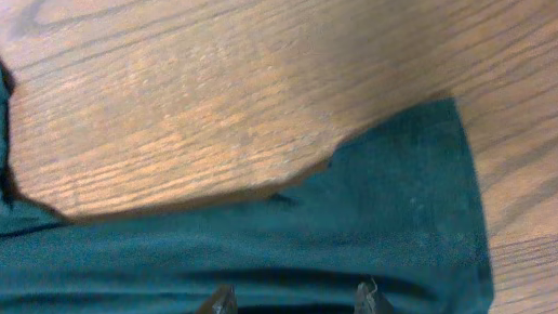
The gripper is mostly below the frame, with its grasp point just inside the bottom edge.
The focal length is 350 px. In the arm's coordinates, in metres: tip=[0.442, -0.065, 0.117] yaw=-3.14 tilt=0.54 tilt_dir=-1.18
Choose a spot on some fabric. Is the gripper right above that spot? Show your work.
Fabric: pixel (76, 293)
Going straight down, the gripper lands at: (340, 254)
Offset right in the image ≈ -0.193 m
Offset up in the image ≈ -0.037 m
Image right, in the arm's axes = (cos(yaw), sin(yaw)) = (cos(-3.14), sin(-3.14)) = (-1.000, -0.002)
Image up, in the arm's axes = (-sin(yaw), cos(yaw)) = (0.002, -1.000)
Move = offset right × image right + offset up × image up = -0.193 × (-1.000, -0.002) + (-0.037) × (0.002, -1.000) = (0.193, 0.037) m
New position = tip + move = (0.442, -0.065) + (0.193, 0.037) = (0.635, -0.028) m
Distance to move = √(0.193² + 0.037²) = 0.197 m
Lined up (within 0.02 m)? 0.197 ≥ 0.02, so no
